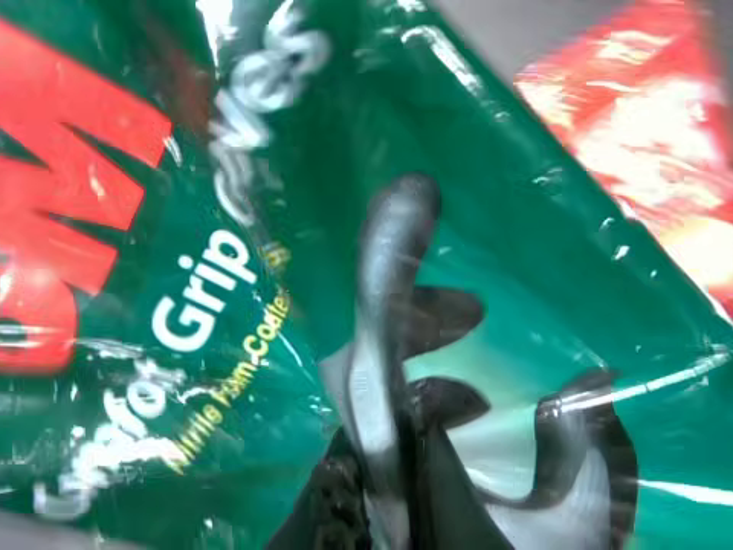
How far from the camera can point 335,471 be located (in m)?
0.076

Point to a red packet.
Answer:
(636, 139)

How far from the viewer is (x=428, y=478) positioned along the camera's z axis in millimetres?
75

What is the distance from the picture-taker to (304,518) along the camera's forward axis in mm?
64

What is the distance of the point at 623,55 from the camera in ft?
0.310

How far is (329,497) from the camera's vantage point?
0.069 m
